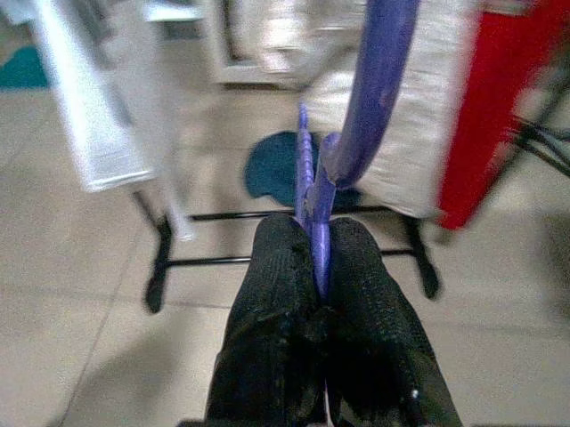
Taking depth into account, what's the distance between the surface at (x=435, y=293) and the surface at (x=233, y=246) in centimeters?
49.3
Distance between the surface at (x=426, y=126) and the surface at (x=476, y=257) please
[centimeters]
54.7
Could you work out the distance between the surface at (x=337, y=294) and the surface at (x=111, y=334) in centimeters?
88.0
